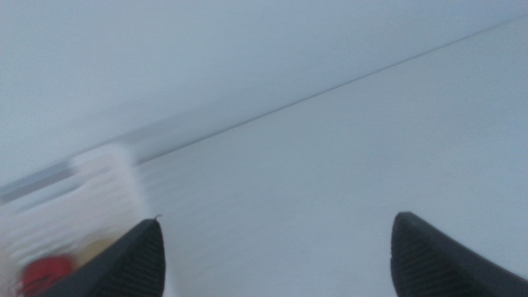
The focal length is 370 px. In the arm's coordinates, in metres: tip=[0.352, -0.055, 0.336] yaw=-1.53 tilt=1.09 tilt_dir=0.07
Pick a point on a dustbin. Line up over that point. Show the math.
Dustbin: pixel (108, 178)
Going straight down, the gripper lands: below the picture
Gap right in the picture: about -0.221 m
Gap up in the picture: about 0.233 m
Picture right, in the arm's axes = (cos(yaw), sin(yaw)) = (cos(-1.53), sin(-1.53)) = (0.041, -0.999)
Picture up, in the arm's axes = (-sin(yaw), cos(yaw)) = (0.999, 0.041)
Move = gap right * picture right + gap up * picture up = -0.221 * (0.041, -0.999) + 0.233 * (0.999, 0.041) = (0.224, 0.230) m
New position = tip + move = (0.352, -0.055) + (0.224, 0.230) = (0.576, 0.175) m
Length of the move = sqrt(0.224^2 + 0.230^2) = 0.321 m
Lined up before moving (within 0.02 m)? 0.321 >= 0.02, so no
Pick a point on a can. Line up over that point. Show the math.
Can: pixel (45, 272)
Going straight down, the gripper lands: below the picture
Gap right in the picture: about -0.277 m
Gap up in the picture: about 0.122 m
Picture right, in the arm's axes = (cos(yaw), sin(yaw)) = (cos(-1.53), sin(-1.53)) = (0.041, -0.999)
Picture up, in the arm's axes = (-sin(yaw), cos(yaw)) = (0.999, 0.041)
Move = gap right * picture right + gap up * picture up = -0.277 * (0.041, -0.999) + 0.122 * (0.999, 0.041) = (0.111, 0.282) m
New position = tip + move = (0.352, -0.055) + (0.111, 0.282) = (0.463, 0.227) m
Length of the move = sqrt(0.111^2 + 0.282^2) = 0.303 m
Lined up before moving (within 0.02 m)? 0.303 >= 0.02, so no
